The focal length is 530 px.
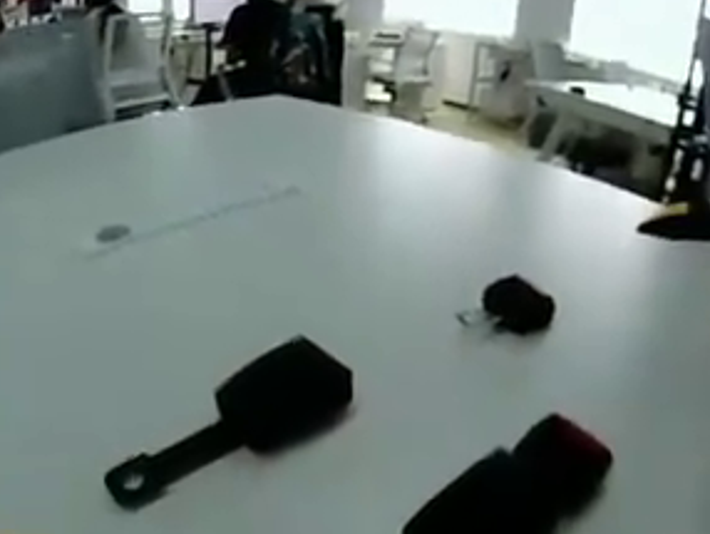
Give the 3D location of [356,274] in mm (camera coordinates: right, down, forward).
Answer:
(1, 7, 461)

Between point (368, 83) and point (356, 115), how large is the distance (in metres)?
3.569

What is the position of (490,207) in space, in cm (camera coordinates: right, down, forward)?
(16.4, -7.3, 62.3)

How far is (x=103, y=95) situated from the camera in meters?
1.026

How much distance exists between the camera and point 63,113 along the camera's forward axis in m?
0.964

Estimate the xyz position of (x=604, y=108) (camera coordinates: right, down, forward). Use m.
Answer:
(0.994, -0.648, 1.878)

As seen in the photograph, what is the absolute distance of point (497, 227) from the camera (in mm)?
572

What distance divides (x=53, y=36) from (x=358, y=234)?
91.5cm

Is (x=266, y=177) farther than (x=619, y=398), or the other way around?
(x=266, y=177)

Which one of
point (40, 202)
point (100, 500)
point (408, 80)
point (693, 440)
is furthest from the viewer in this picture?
point (408, 80)

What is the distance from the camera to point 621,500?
0.828 feet

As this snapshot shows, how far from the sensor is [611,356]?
14.67 inches

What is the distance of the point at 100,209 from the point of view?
0.571 metres

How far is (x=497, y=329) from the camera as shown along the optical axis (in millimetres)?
398

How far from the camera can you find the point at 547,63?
2.409 m

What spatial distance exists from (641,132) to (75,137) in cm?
189.3

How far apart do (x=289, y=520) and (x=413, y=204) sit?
0.437 m

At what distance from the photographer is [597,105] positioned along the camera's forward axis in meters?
1.905

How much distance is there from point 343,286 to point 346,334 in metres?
0.066

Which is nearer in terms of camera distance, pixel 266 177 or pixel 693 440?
pixel 693 440

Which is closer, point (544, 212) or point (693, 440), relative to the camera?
point (693, 440)

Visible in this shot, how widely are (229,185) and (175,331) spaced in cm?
31.4

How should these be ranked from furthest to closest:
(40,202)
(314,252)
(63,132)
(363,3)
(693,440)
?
(363,3)
(63,132)
(40,202)
(314,252)
(693,440)
